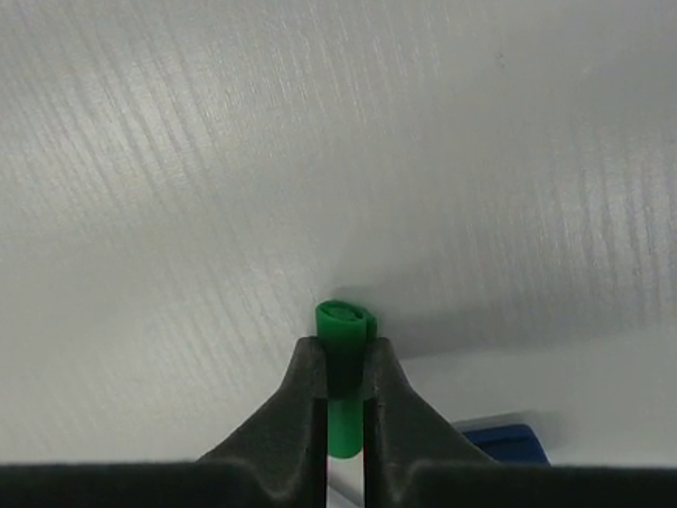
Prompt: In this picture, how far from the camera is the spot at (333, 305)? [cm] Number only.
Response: 14.4

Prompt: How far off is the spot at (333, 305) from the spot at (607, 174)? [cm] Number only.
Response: 6.7

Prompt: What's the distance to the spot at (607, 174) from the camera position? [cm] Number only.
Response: 12.6

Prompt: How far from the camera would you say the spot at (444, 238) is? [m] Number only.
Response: 0.136

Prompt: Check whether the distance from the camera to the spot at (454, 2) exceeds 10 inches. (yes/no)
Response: No

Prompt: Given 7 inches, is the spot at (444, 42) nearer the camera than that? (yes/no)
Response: Yes

